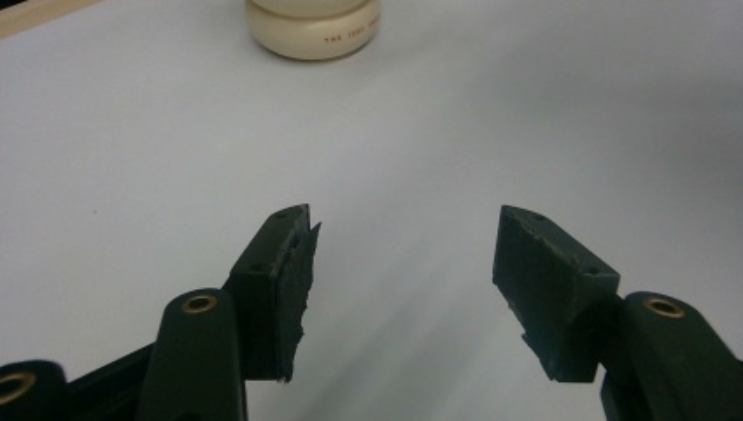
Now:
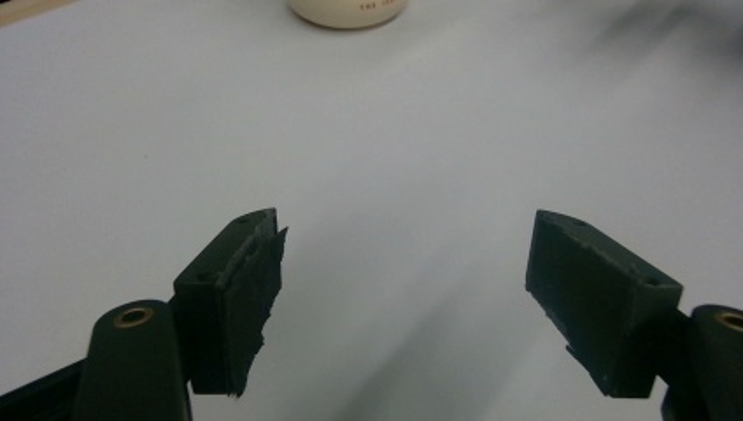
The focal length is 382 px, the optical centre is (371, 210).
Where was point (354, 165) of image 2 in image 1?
[316, 215]
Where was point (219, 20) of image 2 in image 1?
[182, 51]
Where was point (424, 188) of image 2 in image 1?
[388, 240]
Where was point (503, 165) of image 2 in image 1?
[469, 212]
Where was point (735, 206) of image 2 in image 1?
[699, 252]
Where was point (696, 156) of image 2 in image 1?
[663, 198]
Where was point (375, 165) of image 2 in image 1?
[338, 215]
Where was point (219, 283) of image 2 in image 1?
on the gripper
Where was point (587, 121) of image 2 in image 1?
[556, 161]
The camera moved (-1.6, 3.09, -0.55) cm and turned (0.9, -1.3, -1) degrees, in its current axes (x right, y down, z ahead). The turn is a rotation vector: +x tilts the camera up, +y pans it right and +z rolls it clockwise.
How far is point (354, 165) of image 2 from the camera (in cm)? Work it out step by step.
Match in image 1: (316, 215)
Lens distortion: small
Without the rotation = (316, 215) rotated by (-0.9, 1.3, 1) degrees = (325, 220)
Parallax in y = 220 - 165 = 55 px
Pixels from centre = 220 - 210 = 10 px
Depth = (focal length * move down - pixels from centre * move ahead) / parallax = (382 * 3.09 - 10 * (-0.55)) / 55 = (1180.38 - (-5.5)) / 55 = 1185.88 / 55 = 21.6 cm
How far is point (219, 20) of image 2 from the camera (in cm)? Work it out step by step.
Match in image 1: (182, 51)
Lens distortion: small
Without the rotation = (182, 51) rotated by (-0.9, 1.3, 1) degrees = (197, 57)
Parallax in y = 57 - 20 = 37 px
Pixels from centre = 57 - 210 = -153 px
Depth = (focal length * move down - pixels from centre * move ahead) / parallax = (382 * 3.09 - (-153) * (-0.55)) / 37 = (1180.38 - 84.15) / 37 = 1096.23 / 37 = 29.6 cm
